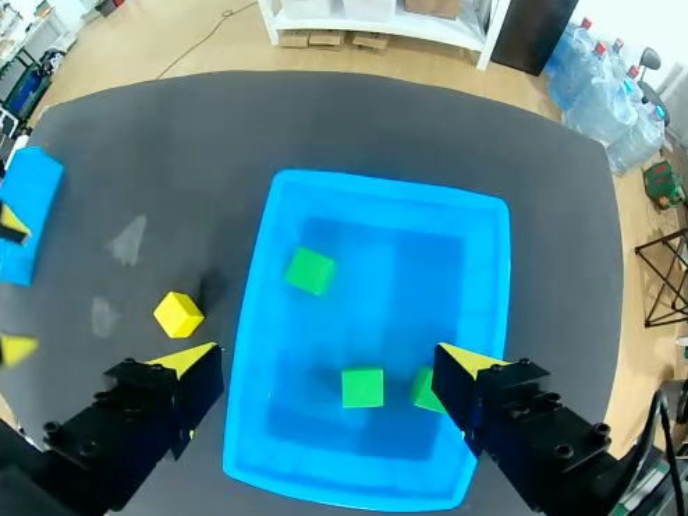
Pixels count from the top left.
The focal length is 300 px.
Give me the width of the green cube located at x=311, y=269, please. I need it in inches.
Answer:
1.3 inches.
